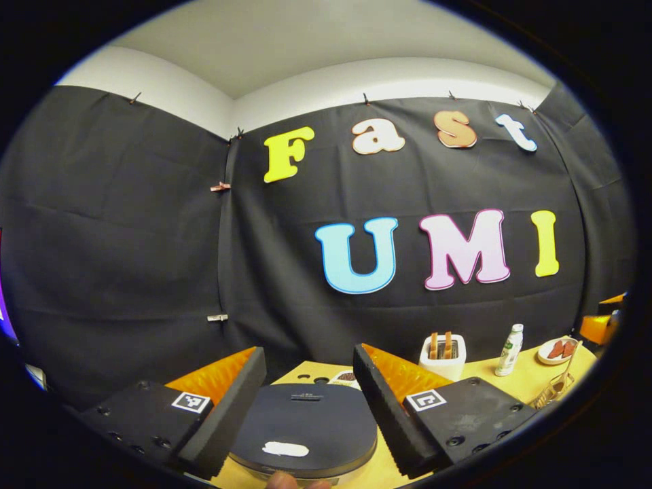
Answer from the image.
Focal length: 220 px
the surface at <257, 193> → the surface at <341, 204> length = 17.7 in.
the surface at <375, 113> depth beyond the surface at <493, 256> = 9.9 in.
depth reading for the surface at <341, 204> = 34.0 in.
range the surface at <170, 347> to the surface at <371, 308> = 33.6 in.
camera proximity the surface at <170, 347> vs the surface at <251, 299> = The surface at <170, 347>.
